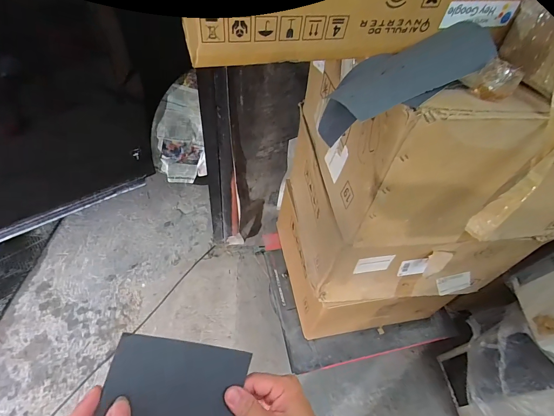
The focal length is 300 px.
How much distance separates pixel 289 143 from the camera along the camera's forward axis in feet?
4.167

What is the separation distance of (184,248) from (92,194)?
1.732ft

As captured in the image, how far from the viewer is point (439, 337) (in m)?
1.243

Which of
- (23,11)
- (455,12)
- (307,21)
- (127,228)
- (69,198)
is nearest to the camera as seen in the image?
(307,21)

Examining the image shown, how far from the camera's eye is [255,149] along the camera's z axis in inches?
45.78

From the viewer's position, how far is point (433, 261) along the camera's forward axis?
76.1 cm

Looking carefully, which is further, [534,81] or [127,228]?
[127,228]

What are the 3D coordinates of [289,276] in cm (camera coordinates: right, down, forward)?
(5.2, 29.1, 127.6)

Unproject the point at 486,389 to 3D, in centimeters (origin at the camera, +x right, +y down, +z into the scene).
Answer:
(68.6, 59.2, 98.0)

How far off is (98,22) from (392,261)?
1.435 m

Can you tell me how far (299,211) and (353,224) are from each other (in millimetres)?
508

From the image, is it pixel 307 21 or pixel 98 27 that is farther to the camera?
pixel 98 27

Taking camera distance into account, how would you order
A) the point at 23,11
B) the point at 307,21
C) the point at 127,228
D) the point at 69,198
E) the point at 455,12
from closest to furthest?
the point at 307,21
the point at 455,12
the point at 23,11
the point at 69,198
the point at 127,228

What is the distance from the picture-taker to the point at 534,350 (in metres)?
0.851

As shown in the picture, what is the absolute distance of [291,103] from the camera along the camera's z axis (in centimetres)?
106.6

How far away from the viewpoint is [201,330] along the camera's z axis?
138.7 cm

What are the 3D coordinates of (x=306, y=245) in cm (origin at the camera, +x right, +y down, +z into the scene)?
(10.5, 13.4, 107.3)

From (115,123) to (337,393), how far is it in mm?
1557

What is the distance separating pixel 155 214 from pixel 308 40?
1579 millimetres

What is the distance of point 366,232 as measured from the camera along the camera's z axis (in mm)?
626

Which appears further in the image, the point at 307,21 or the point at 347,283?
the point at 347,283

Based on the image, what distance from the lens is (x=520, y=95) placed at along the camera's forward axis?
0.538 m

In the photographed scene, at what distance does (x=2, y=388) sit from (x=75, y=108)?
119.9 centimetres
